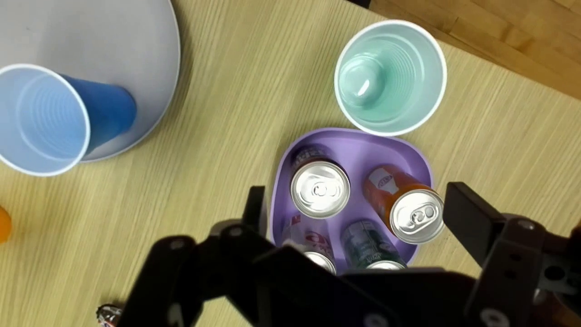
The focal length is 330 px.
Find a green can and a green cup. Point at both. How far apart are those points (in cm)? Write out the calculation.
Green can: at (370, 250), depth ≈ 36.2 cm
Green cup: at (390, 71), depth ≈ 37.2 cm
Difference in the image plane ≈ 19.9 cm
Depth difference = 37.2 − 36.2 = 1.0 cm
Total distance = √(difference in the image plane² + depth difference²) = √(19.9² + 1.0²) = 19.9 cm
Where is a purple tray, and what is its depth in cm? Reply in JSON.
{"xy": [364, 150], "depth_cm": 40.5}
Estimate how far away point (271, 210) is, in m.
0.408
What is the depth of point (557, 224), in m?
0.430
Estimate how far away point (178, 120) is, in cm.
39.8
